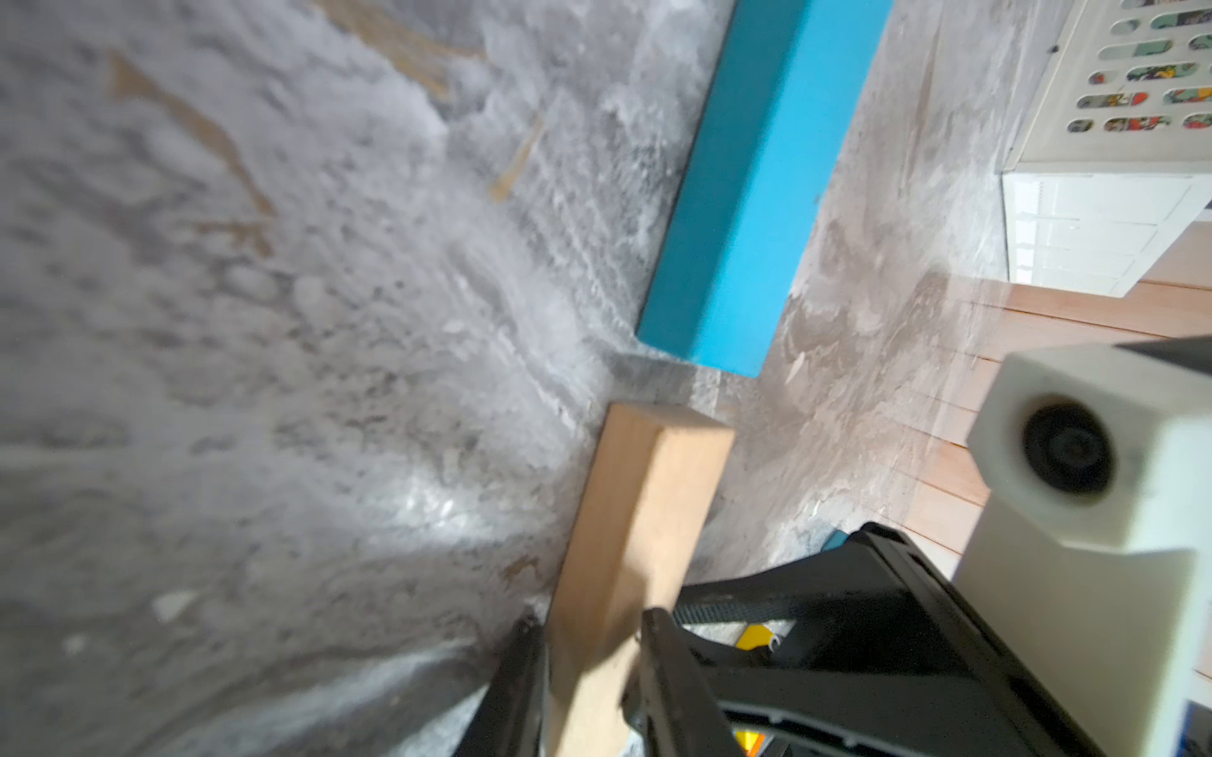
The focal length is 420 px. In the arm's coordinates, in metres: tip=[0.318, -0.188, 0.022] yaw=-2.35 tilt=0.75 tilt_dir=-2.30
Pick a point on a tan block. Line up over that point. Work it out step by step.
Tan block: at (649, 499)
Spot straight below the gripper: (594, 627)
Gap right in the image ≈ 0.009 m
Gap up in the image ≈ 0.032 m
Image right, in the arm's axes = (cos(yaw), sin(yaw)) = (cos(-2.35), sin(-2.35)) = (-0.703, -0.711)
Image up, in the arm's axes = (-sin(yaw), cos(yaw)) = (0.711, -0.703)
Move = gap right * image right + gap up * image up = 0.009 * (-0.703, -0.711) + 0.032 * (0.711, -0.703) = (0.016, -0.029) m
New position = tip + move = (0.318, -0.188) + (0.016, -0.029) = (0.334, -0.217) m
Length of the move = sqrt(0.016^2 + (-0.029)^2) = 0.033 m
Lined up before the move (within 0.02 m)? 0.033 >= 0.02, so no
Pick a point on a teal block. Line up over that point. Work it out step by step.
Teal block: at (754, 183)
Spot straight below the gripper: (594, 627)
Gap right in the image ≈ 0.029 m
Gap up in the image ≈ 0.085 m
Image right, in the arm's axes = (cos(yaw), sin(yaw)) = (cos(-2.35), sin(-2.35)) = (-0.703, -0.711)
Image up, in the arm's axes = (-sin(yaw), cos(yaw)) = (0.711, -0.703)
Move = gap right * image right + gap up * image up = 0.029 * (-0.703, -0.711) + 0.085 * (0.711, -0.703) = (0.040, -0.080) m
New position = tip + move = (0.318, -0.188) + (0.040, -0.080) = (0.358, -0.268) m
Length of the move = sqrt(0.040^2 + (-0.080)^2) = 0.089 m
Lined up before the move (within 0.02 m)? 0.089 >= 0.02, so no
